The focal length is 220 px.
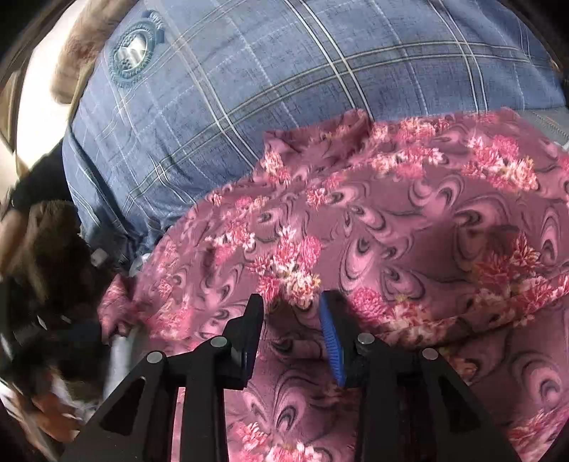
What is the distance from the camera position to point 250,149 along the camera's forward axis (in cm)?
25.9

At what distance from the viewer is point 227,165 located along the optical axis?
0.917 feet

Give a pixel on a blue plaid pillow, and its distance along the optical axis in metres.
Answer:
(267, 78), 0.197 metres

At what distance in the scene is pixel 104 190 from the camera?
1.155 feet

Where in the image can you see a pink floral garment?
(408, 220)

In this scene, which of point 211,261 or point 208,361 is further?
point 211,261

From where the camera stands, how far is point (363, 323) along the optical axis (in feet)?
0.337

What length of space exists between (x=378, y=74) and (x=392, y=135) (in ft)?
0.236

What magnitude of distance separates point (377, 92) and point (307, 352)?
0.247 m

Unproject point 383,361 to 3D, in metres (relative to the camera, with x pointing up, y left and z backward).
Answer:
(-0.042, -0.034, -0.061)

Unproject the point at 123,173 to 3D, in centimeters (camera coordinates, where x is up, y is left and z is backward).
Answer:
(12.9, 31.1, -31.9)

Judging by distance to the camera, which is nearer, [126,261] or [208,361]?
[208,361]

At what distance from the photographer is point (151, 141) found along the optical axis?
0.895 feet

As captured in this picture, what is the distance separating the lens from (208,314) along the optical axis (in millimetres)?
168

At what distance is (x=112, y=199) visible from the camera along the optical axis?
362 mm

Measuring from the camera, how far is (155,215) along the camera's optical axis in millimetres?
356

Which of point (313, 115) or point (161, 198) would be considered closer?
point (313, 115)

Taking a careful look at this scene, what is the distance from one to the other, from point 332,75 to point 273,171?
131 millimetres

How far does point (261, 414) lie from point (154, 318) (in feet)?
0.605
